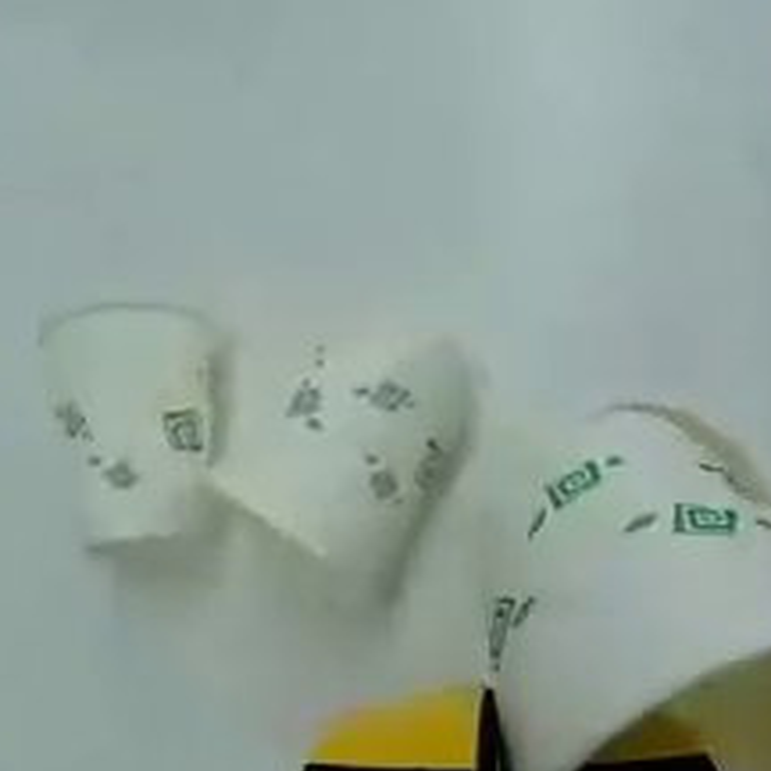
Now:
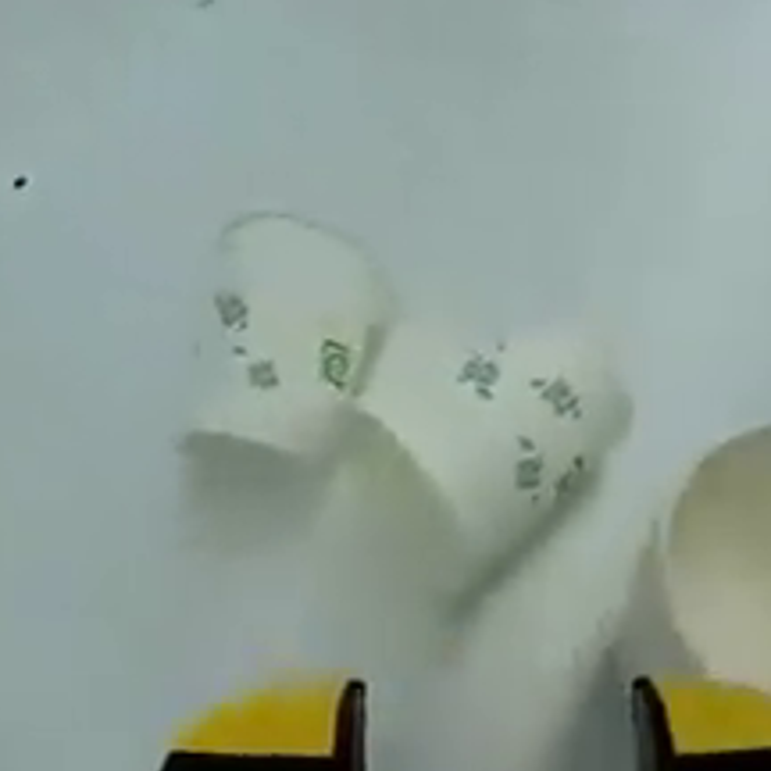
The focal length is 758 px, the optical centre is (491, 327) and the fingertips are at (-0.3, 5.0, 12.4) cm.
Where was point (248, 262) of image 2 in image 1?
[72, 368]
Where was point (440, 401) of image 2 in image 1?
[281, 444]
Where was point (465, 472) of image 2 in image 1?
[322, 508]
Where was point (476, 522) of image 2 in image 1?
[347, 550]
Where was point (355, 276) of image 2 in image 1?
[177, 341]
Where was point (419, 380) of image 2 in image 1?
[263, 420]
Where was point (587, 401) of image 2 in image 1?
[420, 387]
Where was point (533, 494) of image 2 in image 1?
[395, 498]
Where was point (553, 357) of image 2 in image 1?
[373, 360]
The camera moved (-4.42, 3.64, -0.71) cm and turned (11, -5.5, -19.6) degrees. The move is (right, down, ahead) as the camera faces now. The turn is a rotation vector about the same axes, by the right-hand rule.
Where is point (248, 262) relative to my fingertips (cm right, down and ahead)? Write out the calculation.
Same point in image 1: (72, 368)
Lens distortion: too large to triangulate
Estimated depth ≈ 25.8 cm
Right of the camera ≈ -8.6 cm
Down from the camera ≈ -2.3 cm
Offset = (right, down, depth) − fingertips = (-8.6, -2.3, 25.8) − (-0.3, 5.0, 12.4) = (-8.3, -7.3, 13.4) cm
Between the fingers? no
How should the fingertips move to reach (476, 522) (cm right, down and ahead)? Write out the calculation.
Same point in image 1: (347, 550)
Lens distortion: small
Corrected for the turn = (347, 550) rotated by (-11, 5.5, 19.6) degrees = (317, 656)
Shift in x = 317 − 476 = -159 px
Pixels from centre = 317 − 491 = -174 px
Depth = (focal length × move right − pixels from centre × move ahead) ÷ shift = (758 × (-4.42) − (-174) × (-0.71)) ÷ (-159) = (-3350.36 − 123.54) ÷ (-159) = -3473.9 ÷ (-159) = 21.8 cm
Right of the camera ≈ -0.4 cm
Down from the camera ≈ 5.8 cm
Offset = (right, down, depth) − fingertips = (-0.4, 5.8, 21.8) − (-0.3, 5.0, 12.4) = (-0.1, 0.8, 9.4) cm
Between the fingers? no
